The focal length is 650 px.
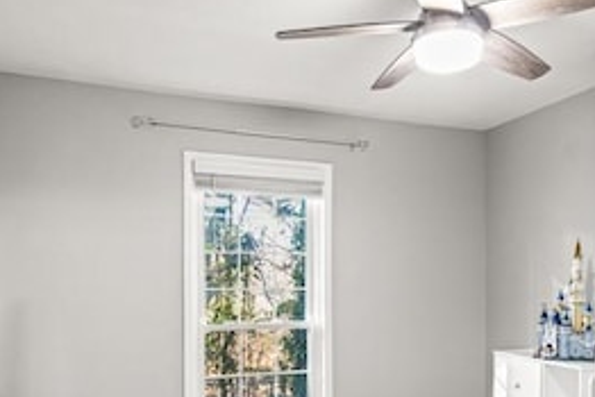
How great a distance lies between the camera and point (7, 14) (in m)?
3.39

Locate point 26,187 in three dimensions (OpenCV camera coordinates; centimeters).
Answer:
(-158, -4, 416)

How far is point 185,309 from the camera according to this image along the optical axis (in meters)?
4.33

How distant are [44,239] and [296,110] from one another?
6.13 ft

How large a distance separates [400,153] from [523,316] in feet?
5.13

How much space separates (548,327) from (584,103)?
151cm

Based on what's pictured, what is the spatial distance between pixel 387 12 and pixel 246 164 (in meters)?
1.76

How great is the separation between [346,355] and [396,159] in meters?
1.54

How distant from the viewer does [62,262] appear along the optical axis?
4.16 metres

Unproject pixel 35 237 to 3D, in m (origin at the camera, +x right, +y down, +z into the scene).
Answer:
(-1.54, 0.26, 4.13)

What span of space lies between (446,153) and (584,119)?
121cm

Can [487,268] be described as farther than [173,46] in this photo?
Yes

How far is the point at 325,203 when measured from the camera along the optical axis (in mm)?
4784

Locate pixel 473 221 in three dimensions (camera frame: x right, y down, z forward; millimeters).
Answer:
(1450, 193, 5201)

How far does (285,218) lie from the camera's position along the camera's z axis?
15.7 ft

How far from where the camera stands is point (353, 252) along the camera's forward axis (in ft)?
15.8

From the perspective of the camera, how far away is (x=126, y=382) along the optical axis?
13.6ft

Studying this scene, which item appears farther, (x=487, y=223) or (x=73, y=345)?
(x=487, y=223)

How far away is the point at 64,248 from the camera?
4176mm

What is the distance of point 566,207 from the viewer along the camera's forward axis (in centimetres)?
431

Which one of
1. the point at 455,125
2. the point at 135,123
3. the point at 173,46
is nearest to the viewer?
the point at 173,46

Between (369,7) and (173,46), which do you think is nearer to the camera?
(369,7)

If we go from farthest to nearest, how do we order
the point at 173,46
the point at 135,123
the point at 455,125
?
the point at 455,125 → the point at 135,123 → the point at 173,46
